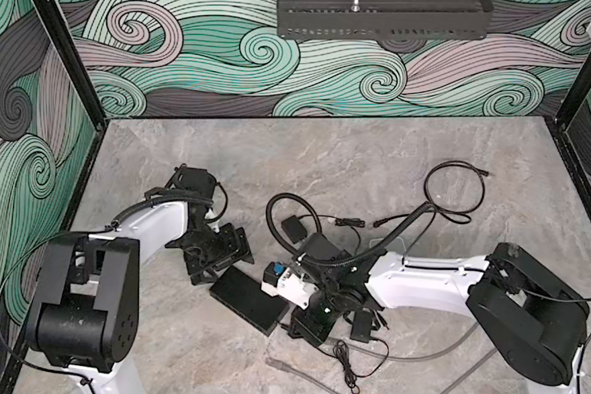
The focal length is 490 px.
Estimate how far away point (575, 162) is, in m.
1.234
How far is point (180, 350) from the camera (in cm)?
86.6
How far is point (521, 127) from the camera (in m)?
1.243
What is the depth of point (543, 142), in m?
1.221
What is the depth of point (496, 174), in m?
1.139
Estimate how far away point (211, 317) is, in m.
0.910
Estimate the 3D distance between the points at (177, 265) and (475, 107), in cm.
83.0
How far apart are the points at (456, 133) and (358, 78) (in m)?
0.283
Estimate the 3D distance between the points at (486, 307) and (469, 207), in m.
0.607
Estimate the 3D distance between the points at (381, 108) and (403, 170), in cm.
19.5
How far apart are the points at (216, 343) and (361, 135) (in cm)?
60.1
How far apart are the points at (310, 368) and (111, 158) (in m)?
0.680
